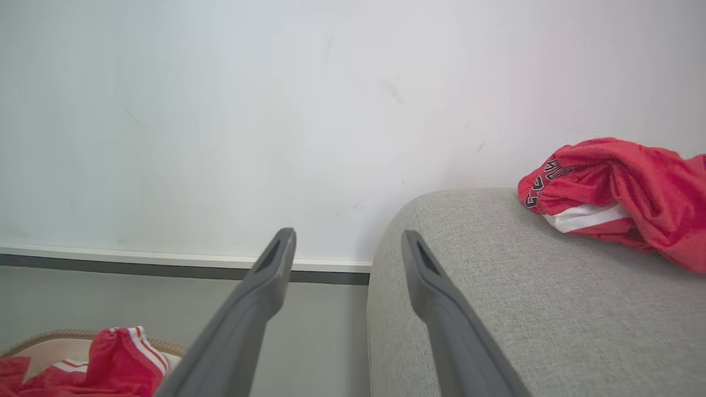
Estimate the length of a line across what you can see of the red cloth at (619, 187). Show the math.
Real size ~ 8.4 cm
Opposite edges: (609, 241), (628, 141)
Size in the image = sqrt((628 - 609)**2 + (241 - 141)**2) = 102 px
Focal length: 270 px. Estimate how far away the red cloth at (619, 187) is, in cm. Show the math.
Distance = focal length * real size / size in the image = 270 * 8.4 / 102 = 22.2 cm
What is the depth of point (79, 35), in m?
0.368
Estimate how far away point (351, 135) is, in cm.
45.6
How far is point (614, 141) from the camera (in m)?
0.220
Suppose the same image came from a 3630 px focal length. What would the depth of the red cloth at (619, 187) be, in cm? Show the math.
Distance = focal length * real size / size in the image = 3630 * 8.4 / 102 = 298.9 cm
